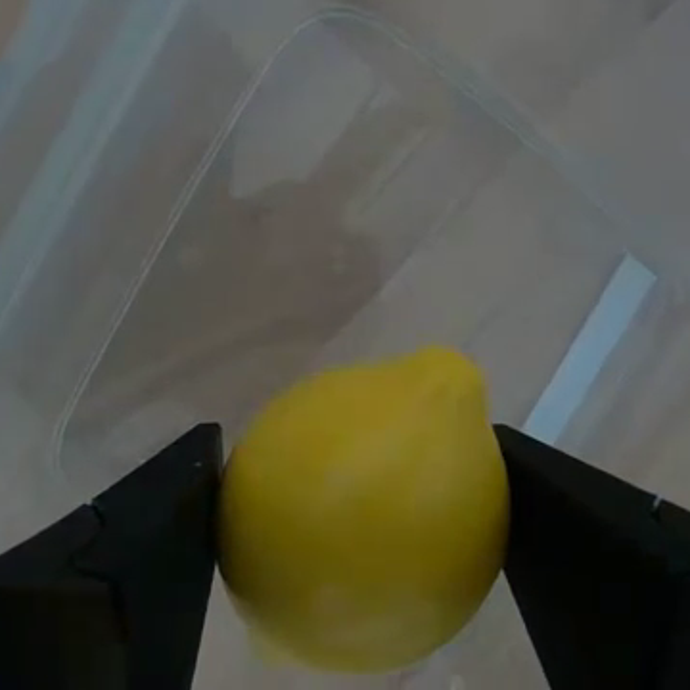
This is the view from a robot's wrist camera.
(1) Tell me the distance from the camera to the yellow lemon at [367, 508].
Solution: 84 mm.
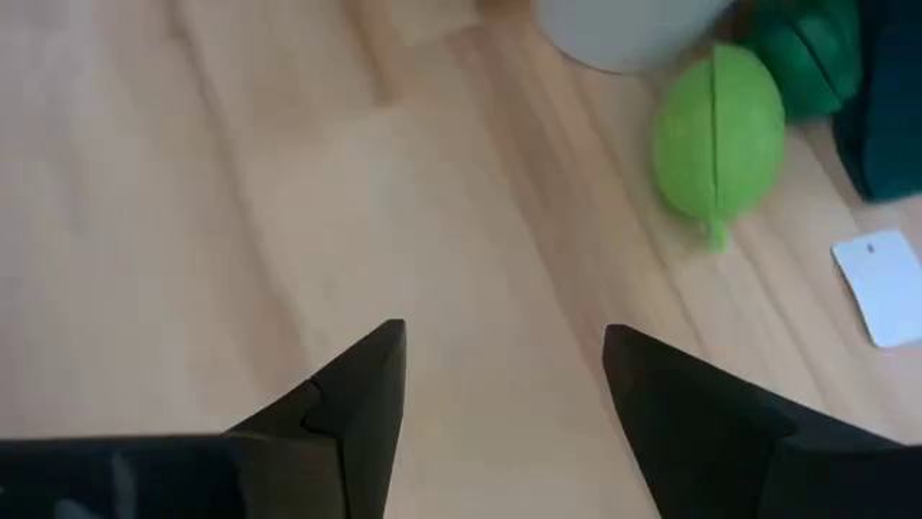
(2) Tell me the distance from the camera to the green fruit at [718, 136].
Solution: 182 mm.
